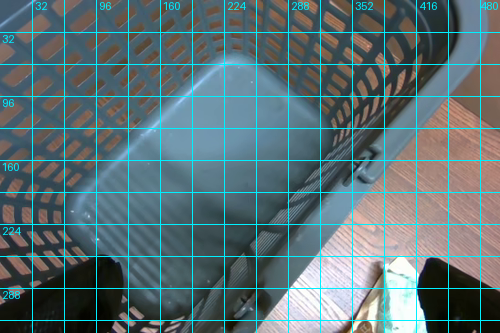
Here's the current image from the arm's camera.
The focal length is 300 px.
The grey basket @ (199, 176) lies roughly 0.347 m from the fingertips.
